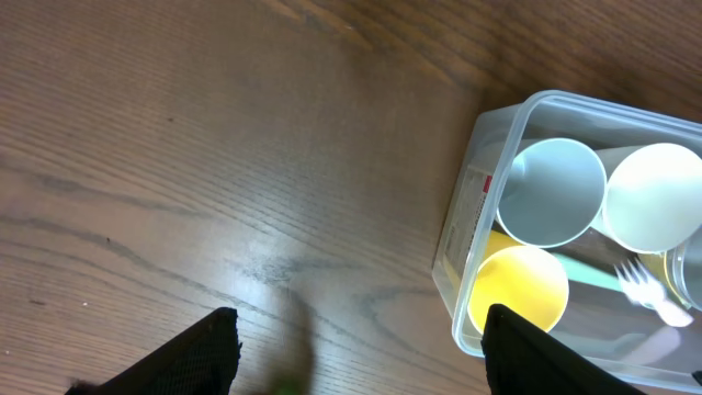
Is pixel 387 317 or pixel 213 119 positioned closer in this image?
pixel 213 119

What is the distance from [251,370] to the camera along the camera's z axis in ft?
1.142

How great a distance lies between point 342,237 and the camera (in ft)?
1.073

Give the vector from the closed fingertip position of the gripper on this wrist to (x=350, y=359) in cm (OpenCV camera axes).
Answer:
(-0.3, 12.7, 25.9)

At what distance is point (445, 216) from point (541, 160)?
0.093 m

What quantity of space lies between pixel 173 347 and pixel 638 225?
0.306m

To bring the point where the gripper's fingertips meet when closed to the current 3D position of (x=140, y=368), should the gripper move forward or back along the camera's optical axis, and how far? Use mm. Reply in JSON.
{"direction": "back", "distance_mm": 33}

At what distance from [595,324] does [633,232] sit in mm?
162

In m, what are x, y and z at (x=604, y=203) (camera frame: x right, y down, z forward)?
(0.178, 0.004, 0.251)

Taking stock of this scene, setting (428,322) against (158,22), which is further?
(428,322)

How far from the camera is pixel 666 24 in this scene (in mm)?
309

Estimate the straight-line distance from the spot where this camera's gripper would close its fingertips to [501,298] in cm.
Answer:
22.8

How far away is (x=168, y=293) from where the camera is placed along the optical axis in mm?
324

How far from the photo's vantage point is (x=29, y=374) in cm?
33.0

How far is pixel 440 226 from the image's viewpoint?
0.333 metres

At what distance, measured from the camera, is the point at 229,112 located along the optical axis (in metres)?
0.296

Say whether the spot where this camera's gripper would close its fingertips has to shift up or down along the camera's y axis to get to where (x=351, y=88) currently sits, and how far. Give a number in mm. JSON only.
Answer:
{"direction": "up", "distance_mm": 126}

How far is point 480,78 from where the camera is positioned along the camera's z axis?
0.307 metres

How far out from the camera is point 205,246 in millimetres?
318

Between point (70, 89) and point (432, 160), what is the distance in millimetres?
304

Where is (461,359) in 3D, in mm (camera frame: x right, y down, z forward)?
(110, 167, 366)

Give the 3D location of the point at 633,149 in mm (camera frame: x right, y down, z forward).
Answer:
(194, -34, 245)

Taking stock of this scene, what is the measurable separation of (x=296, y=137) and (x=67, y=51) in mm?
189

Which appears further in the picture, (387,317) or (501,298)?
(387,317)

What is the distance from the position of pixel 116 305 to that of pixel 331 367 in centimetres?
21.0
